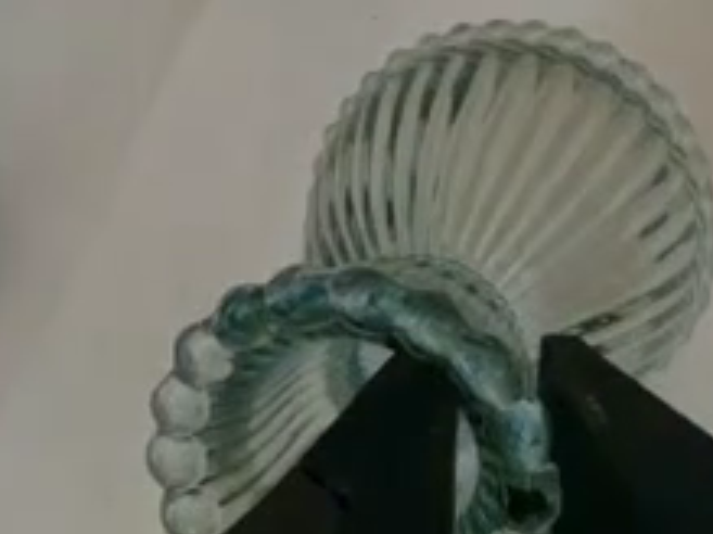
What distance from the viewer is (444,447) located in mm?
81

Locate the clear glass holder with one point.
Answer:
(457, 255)

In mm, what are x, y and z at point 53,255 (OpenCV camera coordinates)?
(-77, -3, 271)

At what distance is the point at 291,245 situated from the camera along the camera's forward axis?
0.262 metres

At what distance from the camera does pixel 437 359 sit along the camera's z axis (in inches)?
4.01

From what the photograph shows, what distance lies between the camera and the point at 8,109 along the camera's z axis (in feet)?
0.907

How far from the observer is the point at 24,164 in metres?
0.274

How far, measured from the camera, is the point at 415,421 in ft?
0.274

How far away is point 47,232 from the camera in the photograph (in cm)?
27.2

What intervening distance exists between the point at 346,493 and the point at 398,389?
0.81 inches

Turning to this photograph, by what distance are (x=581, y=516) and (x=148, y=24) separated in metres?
0.219

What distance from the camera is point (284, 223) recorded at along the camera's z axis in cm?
26.3

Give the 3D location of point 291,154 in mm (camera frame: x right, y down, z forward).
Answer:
(-16, -28, 265)

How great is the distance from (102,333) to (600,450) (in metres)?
0.205
